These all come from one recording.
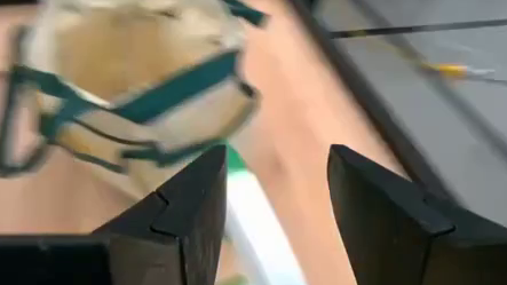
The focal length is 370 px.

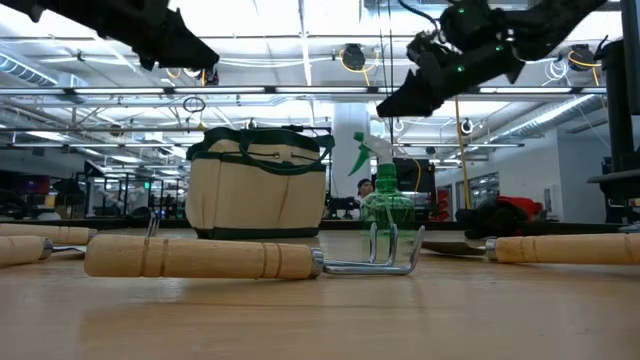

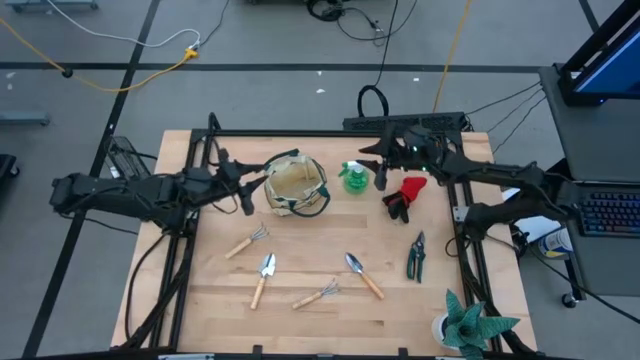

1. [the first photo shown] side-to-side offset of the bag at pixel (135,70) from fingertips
118 millimeters left
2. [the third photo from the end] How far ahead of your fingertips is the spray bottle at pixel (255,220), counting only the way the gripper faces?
22 millimeters
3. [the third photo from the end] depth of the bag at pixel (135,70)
381 millimeters
